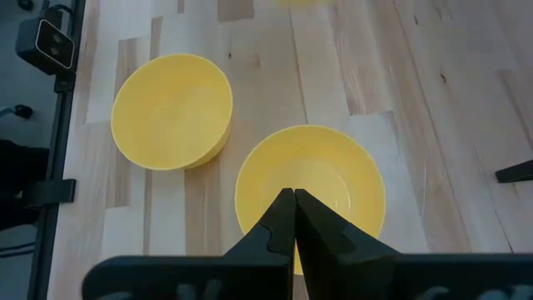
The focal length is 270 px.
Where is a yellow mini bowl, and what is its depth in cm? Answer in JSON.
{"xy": [310, 158], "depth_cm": 26.5}
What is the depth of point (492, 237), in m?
0.233
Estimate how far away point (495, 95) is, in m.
0.268
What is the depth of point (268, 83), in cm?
30.1
